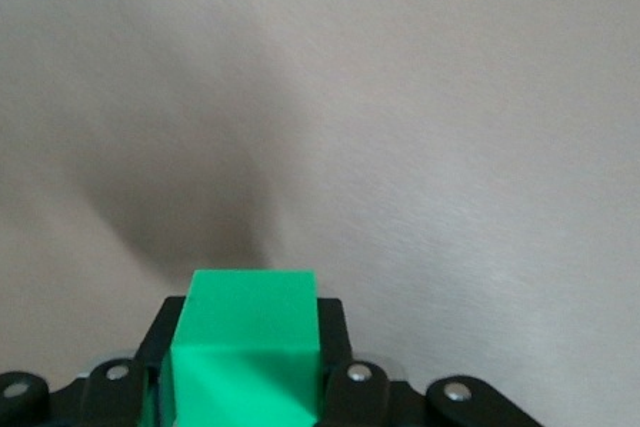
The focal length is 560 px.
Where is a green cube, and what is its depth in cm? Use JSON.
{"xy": [249, 364], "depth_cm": 12.8}
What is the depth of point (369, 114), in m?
0.192
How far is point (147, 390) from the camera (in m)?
0.116
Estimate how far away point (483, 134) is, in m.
0.195
